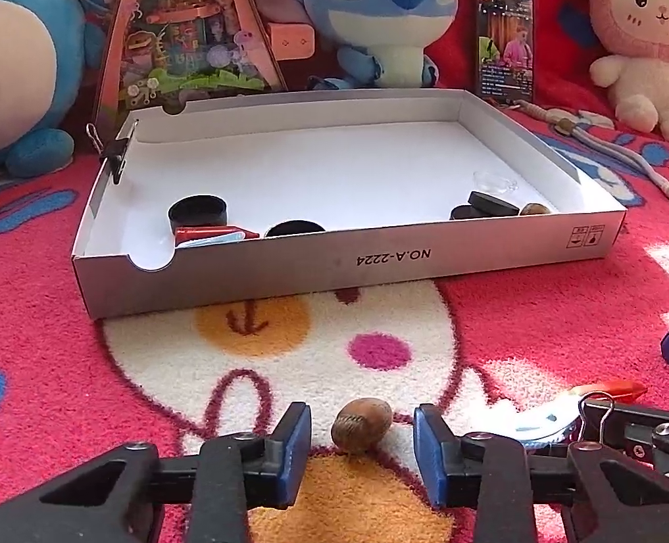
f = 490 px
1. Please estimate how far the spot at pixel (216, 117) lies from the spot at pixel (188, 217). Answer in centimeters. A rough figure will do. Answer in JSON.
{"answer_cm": 15}
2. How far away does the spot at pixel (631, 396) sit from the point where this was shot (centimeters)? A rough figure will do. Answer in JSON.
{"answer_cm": 18}
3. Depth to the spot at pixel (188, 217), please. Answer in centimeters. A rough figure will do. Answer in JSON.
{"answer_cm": 26}
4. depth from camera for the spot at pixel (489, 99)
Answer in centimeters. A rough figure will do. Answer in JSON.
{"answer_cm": 51}
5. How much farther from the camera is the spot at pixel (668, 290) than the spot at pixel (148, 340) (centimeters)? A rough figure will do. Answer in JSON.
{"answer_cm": 4}
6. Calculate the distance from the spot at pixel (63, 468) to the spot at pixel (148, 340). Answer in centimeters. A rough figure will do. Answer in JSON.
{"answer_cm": 7}
